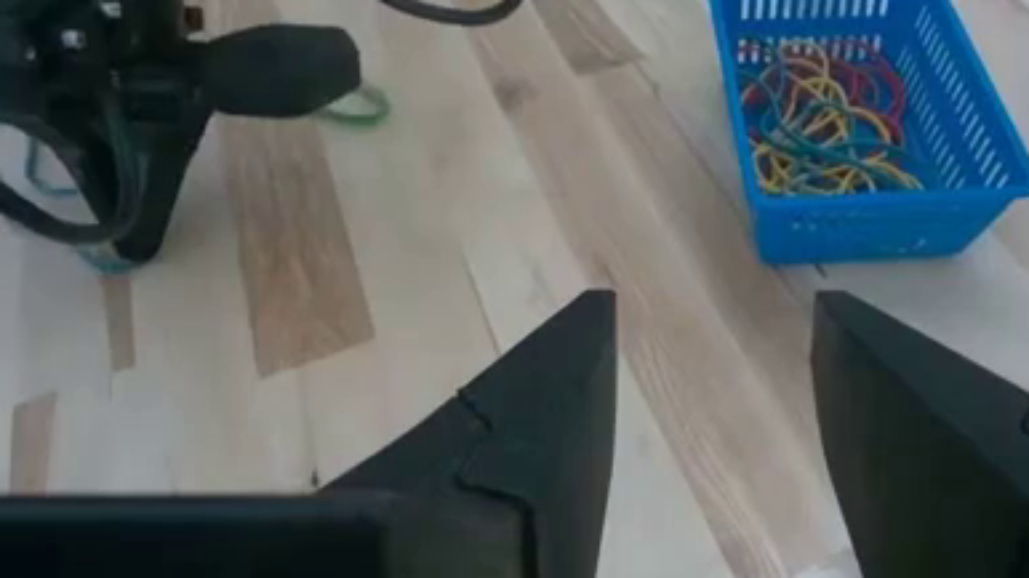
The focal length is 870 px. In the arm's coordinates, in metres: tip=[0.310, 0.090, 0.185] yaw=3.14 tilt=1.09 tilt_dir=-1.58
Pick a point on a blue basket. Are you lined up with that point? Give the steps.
Blue basket: at (830, 6)
Where the gripper would land if lowered vertically: below the image
Gap right in the image ~ 0.091 m
Gap up in the image ~ 0.295 m
Image right, in the arm's axes = (cos(yaw), sin(yaw)) = (cos(3.14), sin(3.14)) = (-1.000, 0.002)
Image up, in the arm's axes = (-sin(yaw), cos(yaw)) = (-0.002, -1.000)
Move = gap right * image right + gap up * image up = 0.091 * (-1.000, 0.002) + 0.295 * (-0.002, -1.000) = (-0.092, -0.295) m
New position = tip + move = (0.310, 0.090) + (-0.092, -0.295) = (0.218, -0.205) m
Length of the move = sqrt((-0.092)**2 + (-0.295)**2) = 0.309 m
Lined up (within 0.02 m)? 0.309 >= 0.02, so no
